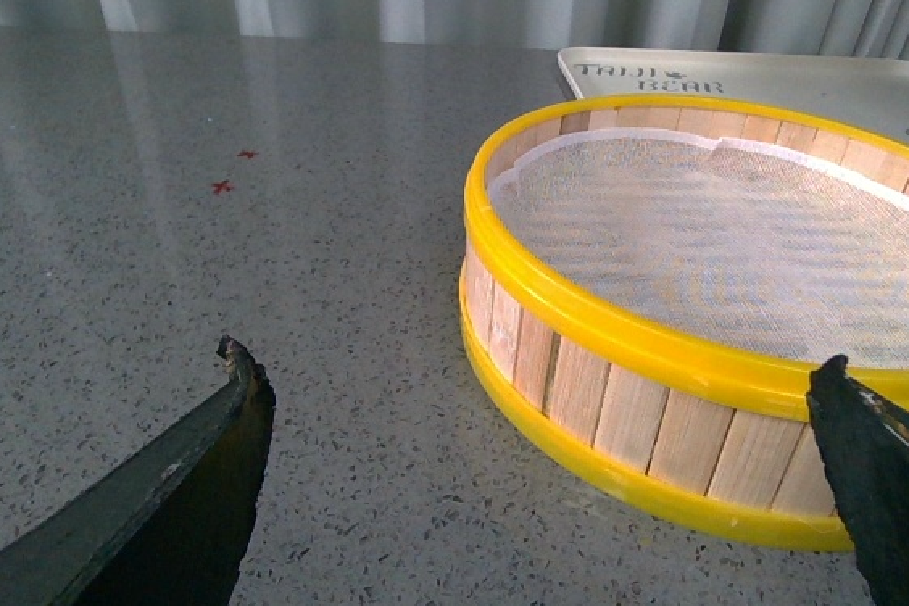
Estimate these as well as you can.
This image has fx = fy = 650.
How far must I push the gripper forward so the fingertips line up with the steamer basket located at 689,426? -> 56 mm.
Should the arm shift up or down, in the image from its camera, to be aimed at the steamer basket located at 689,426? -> Down.
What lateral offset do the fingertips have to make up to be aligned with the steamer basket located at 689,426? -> Right: 51 mm.
